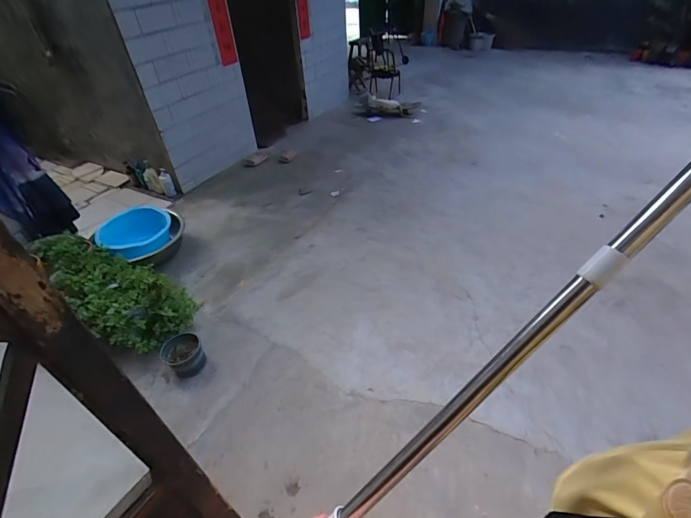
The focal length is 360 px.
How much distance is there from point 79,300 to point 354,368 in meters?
1.223

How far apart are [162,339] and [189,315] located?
0.150 m

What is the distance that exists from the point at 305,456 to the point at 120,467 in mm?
735

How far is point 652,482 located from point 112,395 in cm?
58.4

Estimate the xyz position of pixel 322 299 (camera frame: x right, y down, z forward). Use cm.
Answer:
(-11.6, 20.6, 184.8)

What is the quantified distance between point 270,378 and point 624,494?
49.64 inches

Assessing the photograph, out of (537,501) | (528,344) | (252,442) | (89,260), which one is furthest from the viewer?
(89,260)

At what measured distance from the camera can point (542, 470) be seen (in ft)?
3.642

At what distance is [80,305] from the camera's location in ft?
5.057

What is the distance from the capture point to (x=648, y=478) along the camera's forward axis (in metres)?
0.295

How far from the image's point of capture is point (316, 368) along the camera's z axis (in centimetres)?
145.2

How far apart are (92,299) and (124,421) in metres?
1.330

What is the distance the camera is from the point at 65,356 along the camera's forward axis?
40.7 cm

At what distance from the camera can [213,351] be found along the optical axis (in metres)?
1.576

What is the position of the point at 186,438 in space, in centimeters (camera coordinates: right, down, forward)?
(-61.0, 69.1, 138.5)

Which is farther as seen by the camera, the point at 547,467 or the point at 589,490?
the point at 547,467

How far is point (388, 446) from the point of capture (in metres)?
1.206

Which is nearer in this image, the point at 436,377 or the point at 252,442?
the point at 252,442

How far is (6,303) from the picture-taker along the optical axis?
0.341 m

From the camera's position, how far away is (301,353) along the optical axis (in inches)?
60.23

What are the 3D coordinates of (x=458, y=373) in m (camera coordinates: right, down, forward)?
(0.418, 0.425, 1.338)

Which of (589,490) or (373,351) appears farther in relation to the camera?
(373,351)

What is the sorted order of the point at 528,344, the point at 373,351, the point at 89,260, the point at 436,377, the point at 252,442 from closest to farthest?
the point at 528,344 → the point at 252,442 → the point at 436,377 → the point at 373,351 → the point at 89,260
